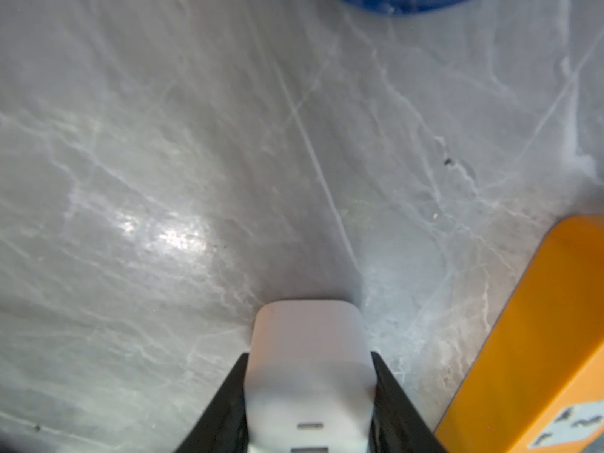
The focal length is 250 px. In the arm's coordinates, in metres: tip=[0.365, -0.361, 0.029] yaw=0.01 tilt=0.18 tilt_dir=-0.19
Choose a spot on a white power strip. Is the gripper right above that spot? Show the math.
White power strip: pixel (306, 329)
Spot straight below the gripper: (311, 366)
Gap right in the picture ≈ -0.002 m
Gap up in the picture ≈ 0.022 m
Picture right, in the arm's axes = (cos(yaw), sin(yaw)) = (cos(0.01), sin(0.01)) = (1.000, 0.010)
Picture up, in the arm's axes = (-sin(yaw), cos(yaw)) = (-0.010, 1.000)
Move = gap right × picture right + gap up × picture up = -0.002 × (1.000, 0.010) + 0.022 × (-0.010, 1.000) = (-0.002, 0.022) m
Target = tip + move = (0.365, -0.361) + (-0.002, 0.022) = (0.363, -0.339) m
Length of the move = √((-0.002)² + 0.022²) = 0.022 m
Lined up (within 0.02 m)? 0.022 ≥ 0.02, so no
